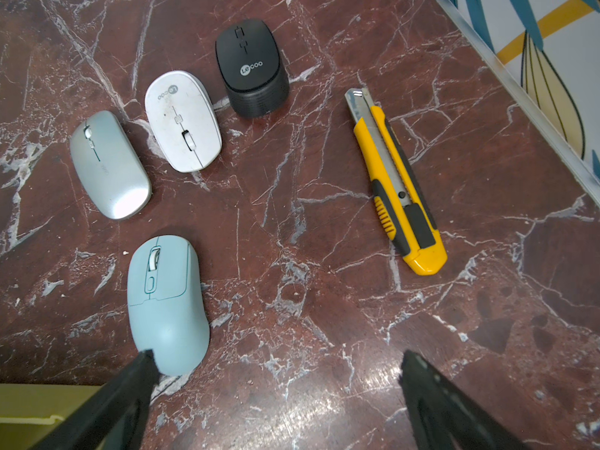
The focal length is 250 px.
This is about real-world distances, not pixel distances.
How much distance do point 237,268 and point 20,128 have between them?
0.30 m

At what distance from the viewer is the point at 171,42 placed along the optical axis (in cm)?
26.3

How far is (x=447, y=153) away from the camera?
0.23 metres

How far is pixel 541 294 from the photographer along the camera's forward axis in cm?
21.2

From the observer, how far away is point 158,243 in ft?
0.69

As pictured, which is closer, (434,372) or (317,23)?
(434,372)

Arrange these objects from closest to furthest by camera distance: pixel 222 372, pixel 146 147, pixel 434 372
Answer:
pixel 434 372 → pixel 222 372 → pixel 146 147

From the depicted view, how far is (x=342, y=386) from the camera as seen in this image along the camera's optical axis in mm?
209

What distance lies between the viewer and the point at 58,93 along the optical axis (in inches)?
10.30

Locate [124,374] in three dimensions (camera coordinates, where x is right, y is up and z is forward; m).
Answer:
(-0.056, -0.044, 0.075)

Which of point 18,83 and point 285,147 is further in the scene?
point 18,83

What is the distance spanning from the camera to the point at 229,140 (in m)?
0.24

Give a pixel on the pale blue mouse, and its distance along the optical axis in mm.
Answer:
(167, 308), 188 mm

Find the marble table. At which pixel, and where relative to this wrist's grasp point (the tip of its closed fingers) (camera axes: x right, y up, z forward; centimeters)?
(311, 233), offset (1.8, 4.2, 13.1)

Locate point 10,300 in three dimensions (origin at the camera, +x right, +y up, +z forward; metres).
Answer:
(-0.295, -0.072, 0.231)

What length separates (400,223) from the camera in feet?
0.68

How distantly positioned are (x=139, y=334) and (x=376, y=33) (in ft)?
1.08

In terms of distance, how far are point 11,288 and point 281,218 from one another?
0.29 meters

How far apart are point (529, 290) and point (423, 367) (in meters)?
0.18
